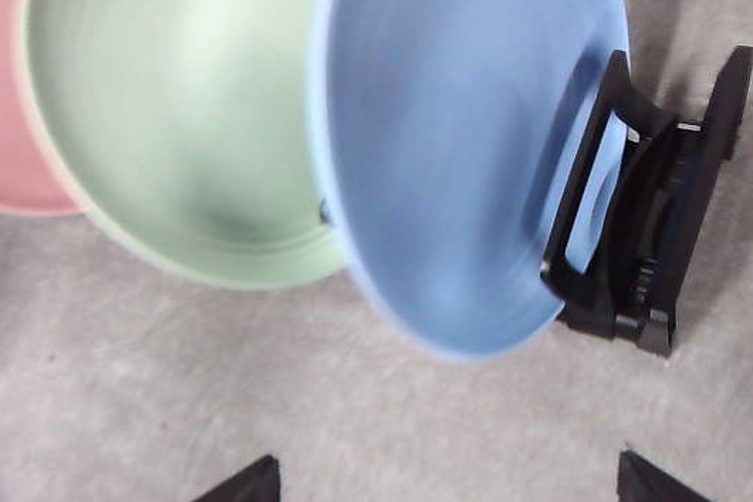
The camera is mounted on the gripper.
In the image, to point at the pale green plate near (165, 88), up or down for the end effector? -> Up
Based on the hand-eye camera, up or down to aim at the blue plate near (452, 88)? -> Up
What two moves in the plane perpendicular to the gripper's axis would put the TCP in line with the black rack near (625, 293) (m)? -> Right 0.086 m, then down 0.028 m
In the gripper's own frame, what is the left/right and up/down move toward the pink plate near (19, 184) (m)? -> Left 0.262 m, then up 0.008 m
